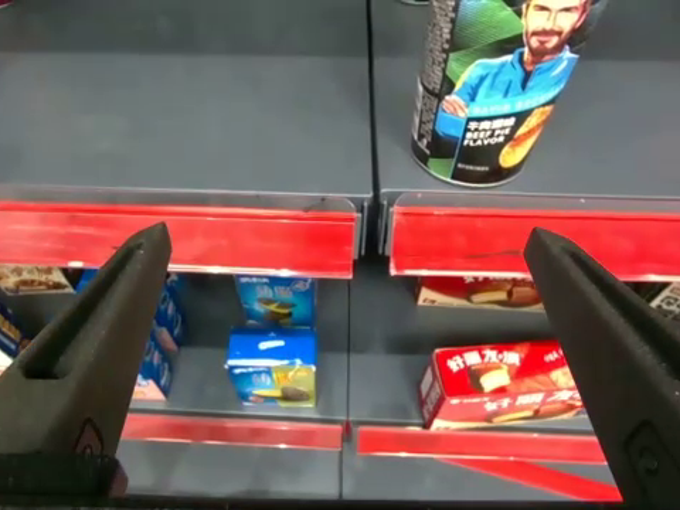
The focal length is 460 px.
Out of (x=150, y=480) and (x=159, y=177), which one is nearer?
(x=159, y=177)

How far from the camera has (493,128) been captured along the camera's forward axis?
24.3 centimetres

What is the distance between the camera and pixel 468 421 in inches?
22.12

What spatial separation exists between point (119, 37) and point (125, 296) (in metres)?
0.34

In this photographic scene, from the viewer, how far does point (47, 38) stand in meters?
0.35

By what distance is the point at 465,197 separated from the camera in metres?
0.28

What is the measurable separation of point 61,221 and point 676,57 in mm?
439

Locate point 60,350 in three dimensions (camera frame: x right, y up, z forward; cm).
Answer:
(-5.0, -1.7, 7.9)

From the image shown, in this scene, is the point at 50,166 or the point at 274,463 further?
the point at 274,463

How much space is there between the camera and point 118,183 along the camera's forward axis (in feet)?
0.86

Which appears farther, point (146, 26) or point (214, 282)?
point (214, 282)

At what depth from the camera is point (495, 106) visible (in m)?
0.23

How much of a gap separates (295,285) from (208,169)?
31.8 cm

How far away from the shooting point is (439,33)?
0.742 ft

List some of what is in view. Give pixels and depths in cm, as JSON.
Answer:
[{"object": "green-and-black can", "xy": [499, 85], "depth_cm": 22.4}]

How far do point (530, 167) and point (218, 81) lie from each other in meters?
0.22

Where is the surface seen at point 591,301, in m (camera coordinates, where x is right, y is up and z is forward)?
(0.052, -0.010, 0.098)

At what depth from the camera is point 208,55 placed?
0.35 m
